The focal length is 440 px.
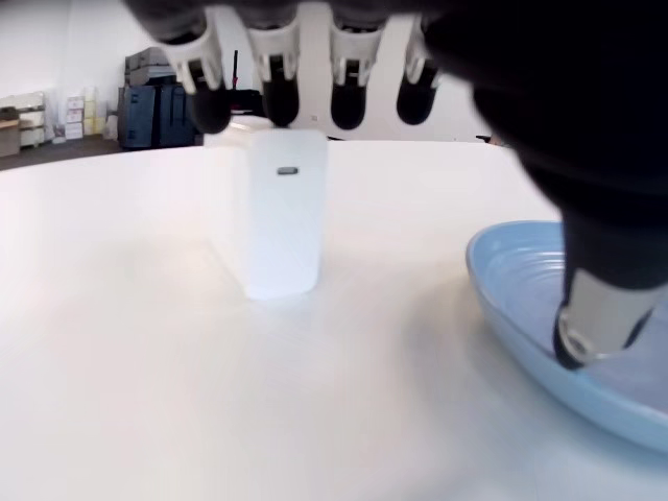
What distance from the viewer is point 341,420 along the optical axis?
99 millimetres

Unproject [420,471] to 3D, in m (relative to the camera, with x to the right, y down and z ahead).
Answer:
(0.019, 0.048, 0.084)

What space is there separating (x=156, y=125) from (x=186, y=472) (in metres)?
4.804

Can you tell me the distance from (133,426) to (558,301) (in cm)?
15.7

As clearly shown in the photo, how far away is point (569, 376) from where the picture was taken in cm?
8.7

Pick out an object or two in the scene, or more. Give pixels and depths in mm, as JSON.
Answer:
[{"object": "white charger", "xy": [276, 211], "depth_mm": 148}]

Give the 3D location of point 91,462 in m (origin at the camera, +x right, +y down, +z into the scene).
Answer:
(-0.053, 0.047, 0.073)

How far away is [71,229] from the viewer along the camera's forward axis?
0.205 meters

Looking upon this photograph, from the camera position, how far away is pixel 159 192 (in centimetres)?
28.3

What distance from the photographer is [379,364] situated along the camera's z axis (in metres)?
0.122

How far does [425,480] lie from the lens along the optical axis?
0.266ft

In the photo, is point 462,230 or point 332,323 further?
point 462,230

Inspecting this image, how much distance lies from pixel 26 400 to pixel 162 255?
10.6cm

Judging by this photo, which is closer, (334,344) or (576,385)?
(576,385)

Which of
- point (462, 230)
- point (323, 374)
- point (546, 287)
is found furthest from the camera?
point (462, 230)

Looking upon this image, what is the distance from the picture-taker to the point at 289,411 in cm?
10.1

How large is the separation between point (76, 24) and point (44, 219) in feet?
19.390

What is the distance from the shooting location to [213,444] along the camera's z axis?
87mm
